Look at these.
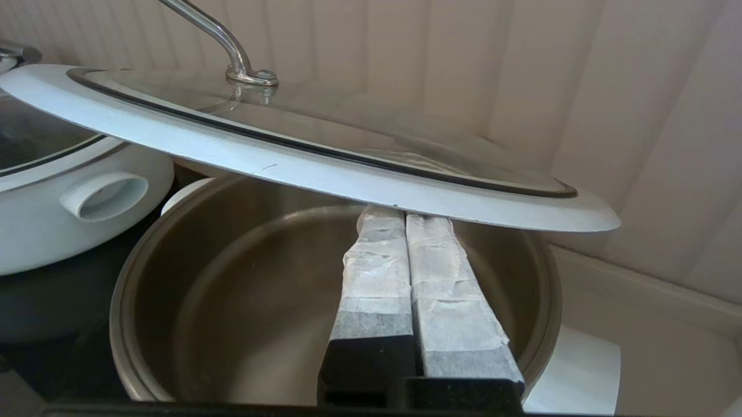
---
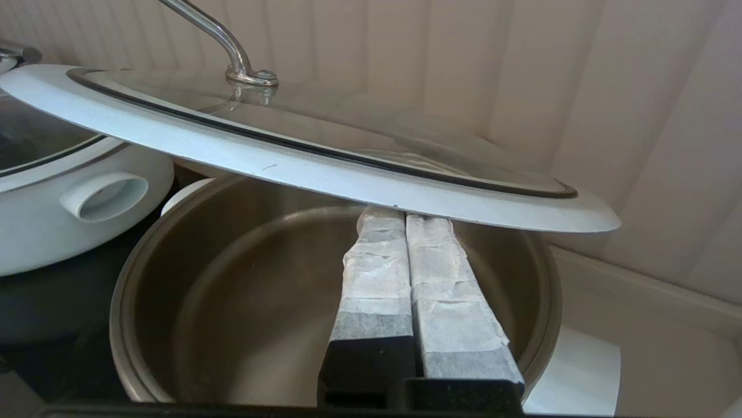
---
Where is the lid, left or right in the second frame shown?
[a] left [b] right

a

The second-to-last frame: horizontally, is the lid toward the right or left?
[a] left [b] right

a

